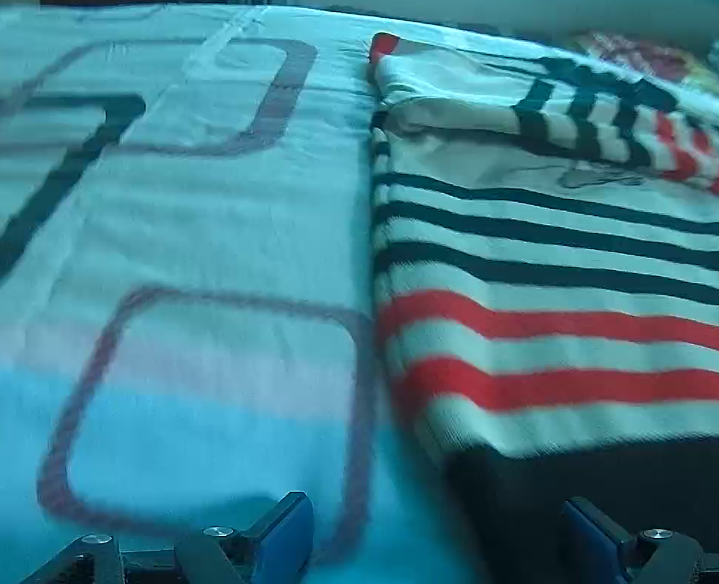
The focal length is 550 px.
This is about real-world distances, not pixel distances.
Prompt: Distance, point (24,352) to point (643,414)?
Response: 249 millimetres.

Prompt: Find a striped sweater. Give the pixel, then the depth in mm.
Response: (623,322), 225 millimetres

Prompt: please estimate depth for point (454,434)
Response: 171 millimetres.

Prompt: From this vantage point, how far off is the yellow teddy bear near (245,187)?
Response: The camera can't see the yellow teddy bear from here.

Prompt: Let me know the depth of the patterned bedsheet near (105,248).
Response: 252 millimetres.

